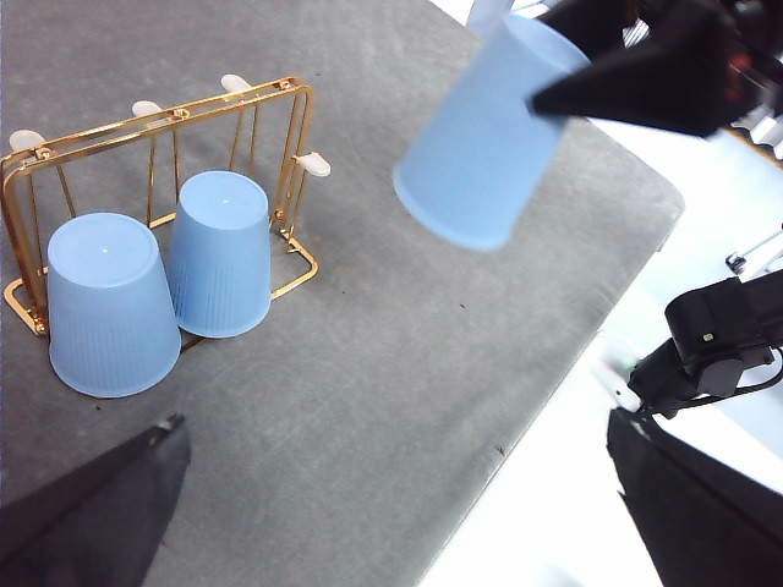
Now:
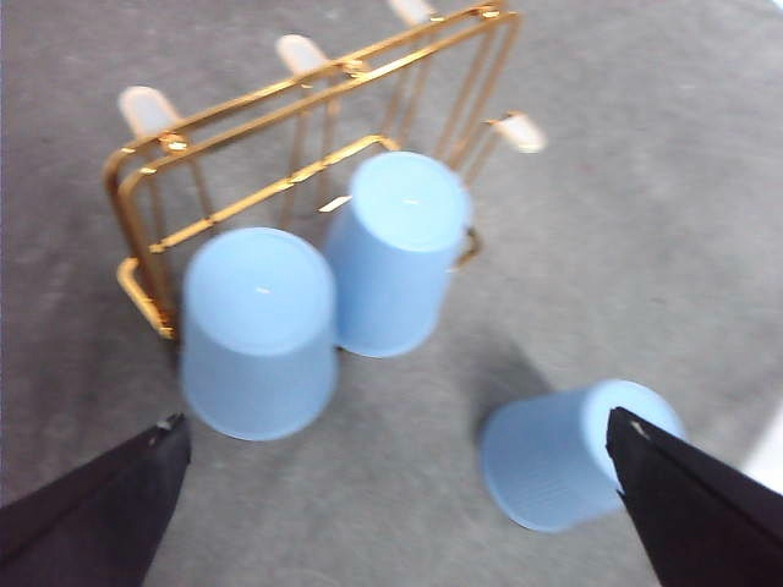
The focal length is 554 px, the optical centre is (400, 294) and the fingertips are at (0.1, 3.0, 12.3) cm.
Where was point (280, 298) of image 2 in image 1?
[117, 253]
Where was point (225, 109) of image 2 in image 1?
[84, 134]
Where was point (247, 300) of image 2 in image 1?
[92, 254]
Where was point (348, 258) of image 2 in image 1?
[182, 249]
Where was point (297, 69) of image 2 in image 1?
[143, 116]
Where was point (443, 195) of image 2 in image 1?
[252, 196]
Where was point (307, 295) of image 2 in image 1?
[139, 252]
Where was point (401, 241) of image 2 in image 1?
[219, 224]
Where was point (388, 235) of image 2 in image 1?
[208, 220]
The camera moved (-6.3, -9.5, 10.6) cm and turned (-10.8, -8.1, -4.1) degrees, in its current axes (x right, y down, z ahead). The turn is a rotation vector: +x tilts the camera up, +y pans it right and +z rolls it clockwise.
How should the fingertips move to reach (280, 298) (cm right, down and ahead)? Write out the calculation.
Match in image 1: (117, 253)
Lens distortion: small
Corrected for the turn = (117, 253) rotated by (10.8, 8.1, 4.1) degrees = (209, 134)
Parallax in y = 134 − 298 = -164 px
Pixels from centre = 134 − 294 = -160 px
Depth = (focal length × move down − pixels from centre × move ahead) / parallax = (554 × (-9.5) − (-160) × 10.6) / (-164) = (-5263 − (-1696)) / (-164) = -3567 / (-164) = 21.8 cm
Right of the camera = (x − centre x) × depth / focal length = (280 − 400) × 21.8 / 554 = -4.7 cm
Down from the camera = (y − centre y) × depth / focal length = (298 − 294) × 21.8 / 554 = 0.2 cm
Offset = (right, down, depth) − fingertips = (-4.7, 0.2, 21.8) − (0.1, 3.0, 12.3) = (-4.8, -2.8, 9.5) cm
Would closing now pinch that exact spot? no
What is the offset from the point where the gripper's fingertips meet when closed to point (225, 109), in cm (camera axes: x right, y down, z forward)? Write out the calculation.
Match in image 1: (84, 134)
Lens distortion: small
Corrected for the turn = (84, 134) rotated by (10.8, 8.1, 4.1) degrees = (177, 8)
Parallax in y = 8 − 109 = -101 px
Pixels from centre = 8 − 294 = -286 px
Depth = (focal length × move down − pixels from centre × move ahead) / parallax = (554 × (-9.5) − (-286) × 10.6) / (-101) = (-5263 − (-3031.6)) / (-101) = -2231.4 / (-101) = 22.1 cm
Right of the camera = (x − centre x) × depth / focal length = (225 − 400) × 22.1 / 554 = -7.0 cm
Down from the camera = (y − centre y) × depth / focal length = (109 − 294) × 22.1 / 554 = -7.4 cm
Offset = (right, down, depth) − fingertips = (-7.0, -7.4, 22.1) − (0.1, 3.0, 12.3) = (-7.1, -10.4, 9.8) cm
Would closing now pinch that exact spot? no
